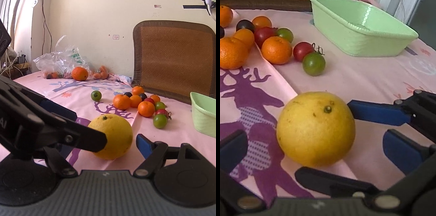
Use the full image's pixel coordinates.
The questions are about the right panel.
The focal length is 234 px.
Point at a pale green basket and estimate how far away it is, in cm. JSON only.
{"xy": [362, 32], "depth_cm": 32.2}
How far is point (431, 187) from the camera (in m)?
0.066
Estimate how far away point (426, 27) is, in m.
0.653
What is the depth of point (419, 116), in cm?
17.5
